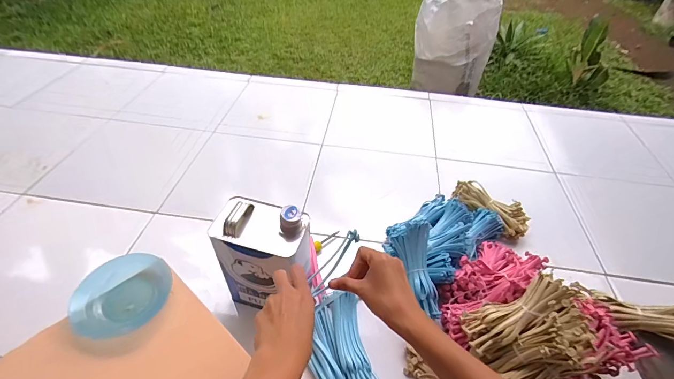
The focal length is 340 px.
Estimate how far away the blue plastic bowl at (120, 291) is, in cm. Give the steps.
Edges: (69, 322), (171, 270)
Real size ~ 16.7 cm
Size in the image = sqrt((171 - 69)**2 + (322 - 270)**2) = 114 px
Distance = focal length * real size / size in the image = 340 * 16.7 / 114 = 49.8 cm
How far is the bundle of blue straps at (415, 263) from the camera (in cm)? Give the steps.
Edges: (419, 216), (431, 318)
Real size ~ 22.4 cm
Size in the image = sqrt((431 - 419)**2 + (318 - 216)**2) = 103 px
Distance = focal length * real size / size in the image = 340 * 22.4 / 103 = 73.9 cm
